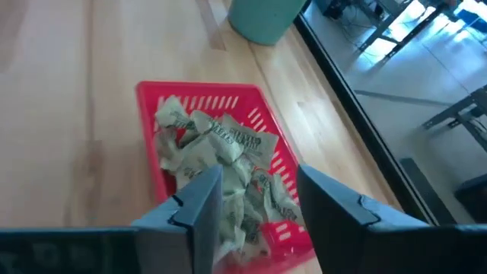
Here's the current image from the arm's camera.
<question>What's the sideways direction that gets the gripper clear of the small pale crinkly packet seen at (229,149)?</question>
<answer>right</answer>
<question>Is the red basket seen at (236,99) to the right or left of the gripper in the image?</question>
<answer>left</answer>
<question>Looking at this image, if the gripper moves 10 centimeters forward, will the fingertips stop short of the small pale crinkly packet?</question>
<answer>no</answer>
<question>What vertical direction in the picture is the small pale crinkly packet from the red basket seen at (236,99), up or down?</question>
<answer>down</answer>
